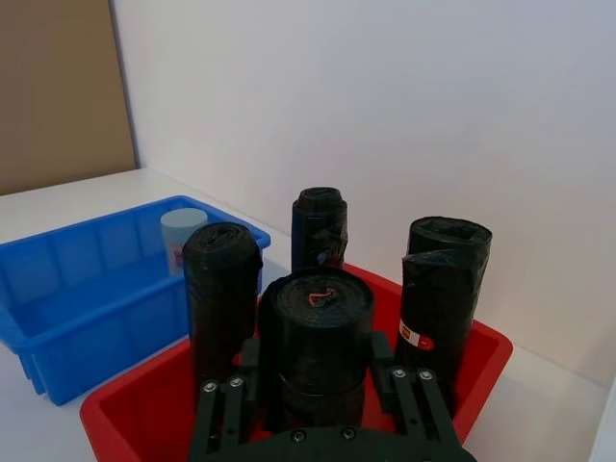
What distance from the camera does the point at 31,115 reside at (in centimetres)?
65.3

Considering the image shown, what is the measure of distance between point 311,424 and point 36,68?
0.760 meters

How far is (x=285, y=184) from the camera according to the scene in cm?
53.4

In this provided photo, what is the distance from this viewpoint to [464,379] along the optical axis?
0.921 feet

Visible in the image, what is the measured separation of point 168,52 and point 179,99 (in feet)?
0.246

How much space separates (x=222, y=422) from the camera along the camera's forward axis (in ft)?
0.421

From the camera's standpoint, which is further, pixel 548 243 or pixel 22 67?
pixel 22 67

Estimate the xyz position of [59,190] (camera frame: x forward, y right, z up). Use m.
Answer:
(0.687, -0.452, 0.076)

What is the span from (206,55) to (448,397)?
21.36 inches

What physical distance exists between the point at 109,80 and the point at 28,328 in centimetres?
54.1

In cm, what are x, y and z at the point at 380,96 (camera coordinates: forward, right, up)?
(39.2, 7.7, 14.0)

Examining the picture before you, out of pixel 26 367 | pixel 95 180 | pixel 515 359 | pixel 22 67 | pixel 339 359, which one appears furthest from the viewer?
pixel 95 180

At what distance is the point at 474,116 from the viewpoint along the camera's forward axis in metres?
0.335

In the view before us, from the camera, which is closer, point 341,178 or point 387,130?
point 387,130

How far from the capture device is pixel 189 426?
271 mm

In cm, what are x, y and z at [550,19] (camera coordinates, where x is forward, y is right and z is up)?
(27.8, 18.0, 15.7)

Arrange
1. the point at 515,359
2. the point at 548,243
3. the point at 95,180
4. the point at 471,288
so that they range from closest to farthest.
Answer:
the point at 471,288, the point at 548,243, the point at 515,359, the point at 95,180

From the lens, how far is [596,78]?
271 millimetres

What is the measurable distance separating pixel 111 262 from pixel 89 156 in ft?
1.313

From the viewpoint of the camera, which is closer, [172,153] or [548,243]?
[548,243]

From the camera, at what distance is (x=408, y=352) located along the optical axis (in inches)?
9.91

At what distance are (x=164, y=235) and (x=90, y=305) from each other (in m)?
0.108

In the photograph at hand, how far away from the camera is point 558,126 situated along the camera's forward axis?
294 mm
